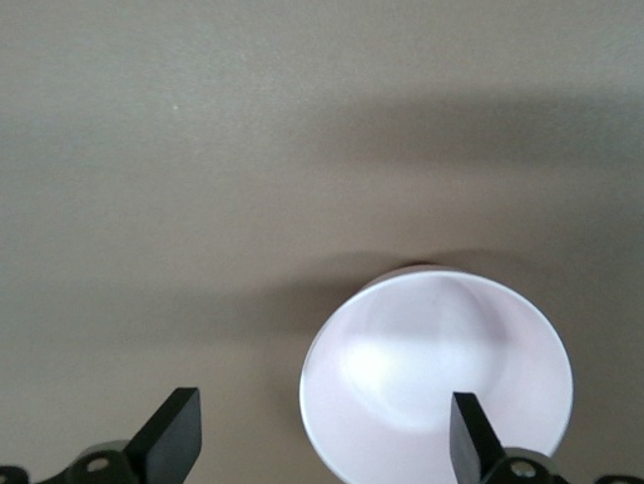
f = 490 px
In camera coordinates, the pink bowl at (436,388) has a depth of 24.8 centimetres.
In this photo, of the spot at (26,13) and the spot at (189,477), the more distant one is the spot at (189,477).
From the lens, the spot at (343,187) is about 23.0 centimetres away.
The camera's distance to the spot at (454,247) comes out to 23.1 centimetres.
